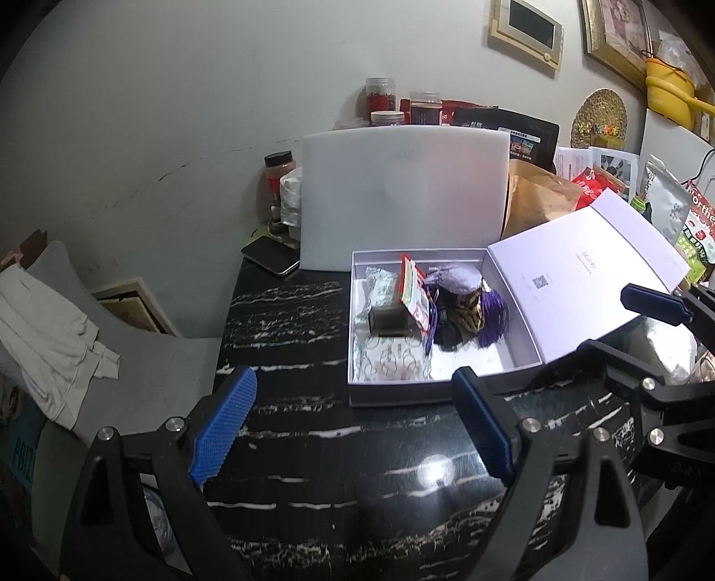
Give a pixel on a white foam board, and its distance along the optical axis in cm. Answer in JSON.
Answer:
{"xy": [402, 196], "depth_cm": 41.4}

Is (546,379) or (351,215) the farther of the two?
(351,215)

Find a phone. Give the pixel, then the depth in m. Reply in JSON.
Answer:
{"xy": [271, 261], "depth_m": 0.507}

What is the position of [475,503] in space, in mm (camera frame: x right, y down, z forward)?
(126, 224, 200)

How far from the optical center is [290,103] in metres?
0.469

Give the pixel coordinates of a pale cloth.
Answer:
(49, 322)

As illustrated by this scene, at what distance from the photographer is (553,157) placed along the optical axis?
32.4 centimetres

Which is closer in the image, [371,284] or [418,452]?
[418,452]

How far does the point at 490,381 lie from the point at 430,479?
0.125 metres

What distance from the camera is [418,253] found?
16.71 inches

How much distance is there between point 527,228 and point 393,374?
352mm

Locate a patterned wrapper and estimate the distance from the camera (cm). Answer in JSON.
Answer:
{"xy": [389, 362], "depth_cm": 29.5}

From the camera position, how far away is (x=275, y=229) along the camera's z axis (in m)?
0.586

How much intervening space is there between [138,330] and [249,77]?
80.9cm

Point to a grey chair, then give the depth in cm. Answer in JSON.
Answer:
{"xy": [134, 357], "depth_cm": 63.1}

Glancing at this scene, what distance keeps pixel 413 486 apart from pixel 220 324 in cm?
82.6

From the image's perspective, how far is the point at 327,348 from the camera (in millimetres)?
369

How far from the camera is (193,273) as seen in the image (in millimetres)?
711

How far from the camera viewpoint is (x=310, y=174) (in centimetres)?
44.6

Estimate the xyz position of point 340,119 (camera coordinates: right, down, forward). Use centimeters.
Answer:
(-2.9, -36.0, 50.6)

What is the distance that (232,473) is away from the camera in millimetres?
239

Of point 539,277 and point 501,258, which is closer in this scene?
point 539,277
